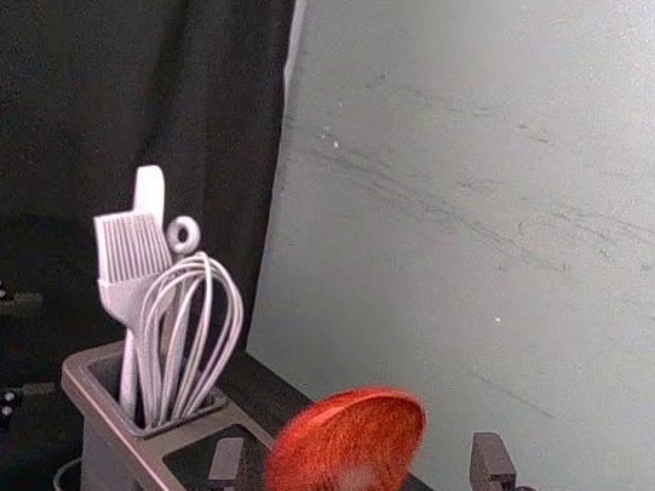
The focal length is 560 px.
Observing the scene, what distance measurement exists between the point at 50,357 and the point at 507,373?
54.9 cm

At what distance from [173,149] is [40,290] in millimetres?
314

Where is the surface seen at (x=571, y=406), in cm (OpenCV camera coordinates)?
(30.3, 19.9, 69.7)

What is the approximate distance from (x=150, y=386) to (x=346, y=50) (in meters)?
0.66

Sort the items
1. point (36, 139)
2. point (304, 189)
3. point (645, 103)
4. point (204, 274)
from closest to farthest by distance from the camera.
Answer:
1. point (204, 274)
2. point (645, 103)
3. point (36, 139)
4. point (304, 189)

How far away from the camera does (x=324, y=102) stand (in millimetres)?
857

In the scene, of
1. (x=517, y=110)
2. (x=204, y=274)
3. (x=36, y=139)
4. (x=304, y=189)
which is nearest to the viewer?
(x=204, y=274)

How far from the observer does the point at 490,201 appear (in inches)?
28.34

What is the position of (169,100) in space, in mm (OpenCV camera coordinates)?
(-236, -216, 834)

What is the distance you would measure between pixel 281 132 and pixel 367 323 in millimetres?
334

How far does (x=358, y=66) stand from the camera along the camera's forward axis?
2.651 feet

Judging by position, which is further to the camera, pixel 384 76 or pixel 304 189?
pixel 304 189

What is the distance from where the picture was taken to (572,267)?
26.33 inches

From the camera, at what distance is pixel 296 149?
2.974 ft

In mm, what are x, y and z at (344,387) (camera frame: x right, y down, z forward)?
(28, 234, 927)

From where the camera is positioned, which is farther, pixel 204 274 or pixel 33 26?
pixel 33 26

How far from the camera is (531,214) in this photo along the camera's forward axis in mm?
689

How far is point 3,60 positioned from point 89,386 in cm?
57.7

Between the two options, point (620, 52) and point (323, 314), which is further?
point (323, 314)

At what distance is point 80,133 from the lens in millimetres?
775

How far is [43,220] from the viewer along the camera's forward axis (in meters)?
0.78

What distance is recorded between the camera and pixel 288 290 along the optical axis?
3.173 feet

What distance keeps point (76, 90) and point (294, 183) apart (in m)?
0.35
